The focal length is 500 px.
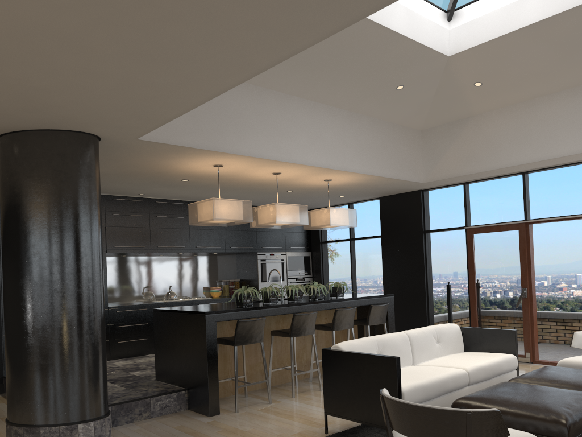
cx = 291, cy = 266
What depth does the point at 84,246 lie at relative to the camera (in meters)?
4.39

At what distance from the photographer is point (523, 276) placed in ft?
23.5

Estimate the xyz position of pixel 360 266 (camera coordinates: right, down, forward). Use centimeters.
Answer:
(133, 0, 957)

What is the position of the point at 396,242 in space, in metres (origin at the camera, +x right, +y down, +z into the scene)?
(1.85, -0.42, 8.81)

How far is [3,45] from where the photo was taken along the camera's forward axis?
9.04 ft

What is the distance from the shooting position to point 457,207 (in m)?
8.02

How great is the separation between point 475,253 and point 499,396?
4481mm

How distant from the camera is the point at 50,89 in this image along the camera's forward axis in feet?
11.2

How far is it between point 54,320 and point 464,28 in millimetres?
5351

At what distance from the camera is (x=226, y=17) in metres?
2.56

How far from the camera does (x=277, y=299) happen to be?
6083mm

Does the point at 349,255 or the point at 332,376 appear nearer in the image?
the point at 332,376

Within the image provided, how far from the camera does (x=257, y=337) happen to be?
214 inches

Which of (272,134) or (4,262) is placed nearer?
(4,262)

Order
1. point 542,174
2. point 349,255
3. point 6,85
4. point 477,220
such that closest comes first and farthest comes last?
point 6,85
point 542,174
point 477,220
point 349,255

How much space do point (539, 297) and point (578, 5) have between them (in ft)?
17.2

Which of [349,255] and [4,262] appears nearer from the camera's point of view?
[4,262]

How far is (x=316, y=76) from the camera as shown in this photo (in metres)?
5.76

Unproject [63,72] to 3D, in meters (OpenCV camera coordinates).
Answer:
(-1.42, -1.22, 3.15)

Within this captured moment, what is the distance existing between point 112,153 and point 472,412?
4.25 meters

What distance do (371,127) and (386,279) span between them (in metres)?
3.01

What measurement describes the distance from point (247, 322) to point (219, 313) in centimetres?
32

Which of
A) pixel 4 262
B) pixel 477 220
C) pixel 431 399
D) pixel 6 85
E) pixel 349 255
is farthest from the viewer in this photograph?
pixel 349 255
